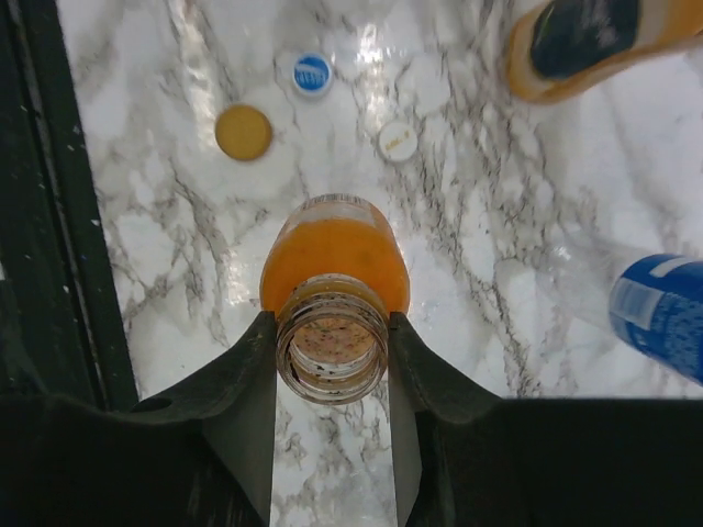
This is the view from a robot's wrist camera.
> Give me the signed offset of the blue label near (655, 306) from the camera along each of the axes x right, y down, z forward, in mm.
(155, 21, 220)
